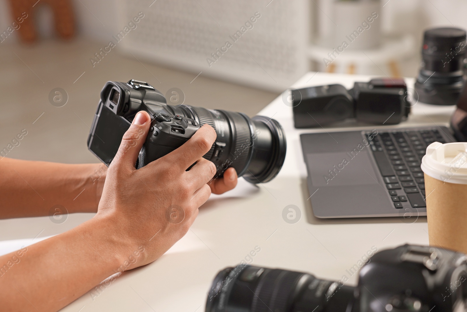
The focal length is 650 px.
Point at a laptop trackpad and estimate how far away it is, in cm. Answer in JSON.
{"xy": [340, 169], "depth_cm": 75.4}
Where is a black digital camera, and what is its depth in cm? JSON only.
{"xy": [179, 126], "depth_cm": 65.0}
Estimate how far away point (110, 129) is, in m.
0.692
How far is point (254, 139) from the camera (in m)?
0.734
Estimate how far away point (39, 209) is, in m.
0.757
